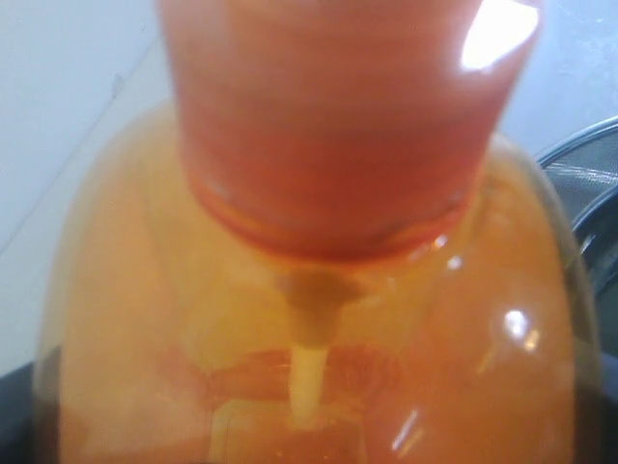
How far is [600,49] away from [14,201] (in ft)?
1.432

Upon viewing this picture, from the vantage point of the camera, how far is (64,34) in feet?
1.257

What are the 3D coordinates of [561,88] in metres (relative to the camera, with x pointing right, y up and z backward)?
(0.156, 0.075, -0.294)

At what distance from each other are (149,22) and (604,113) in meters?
0.381

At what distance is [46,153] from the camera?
398 millimetres

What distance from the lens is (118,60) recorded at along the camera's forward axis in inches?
16.96

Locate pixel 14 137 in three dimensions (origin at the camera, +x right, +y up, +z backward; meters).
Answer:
(-0.228, 0.056, -0.373)

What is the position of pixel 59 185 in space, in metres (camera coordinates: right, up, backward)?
(-0.208, 0.021, -0.403)

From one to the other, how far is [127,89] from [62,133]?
0.069 m

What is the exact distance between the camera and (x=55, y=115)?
39.5cm

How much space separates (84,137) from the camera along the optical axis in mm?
422

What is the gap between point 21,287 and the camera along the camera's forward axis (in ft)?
1.184

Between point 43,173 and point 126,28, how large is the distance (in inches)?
5.79

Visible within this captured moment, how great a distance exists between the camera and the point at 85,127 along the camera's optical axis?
0.420m

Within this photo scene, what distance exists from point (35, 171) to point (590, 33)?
1.381ft

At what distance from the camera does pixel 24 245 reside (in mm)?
382

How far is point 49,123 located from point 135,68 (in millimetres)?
95

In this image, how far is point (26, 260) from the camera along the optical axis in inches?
14.68
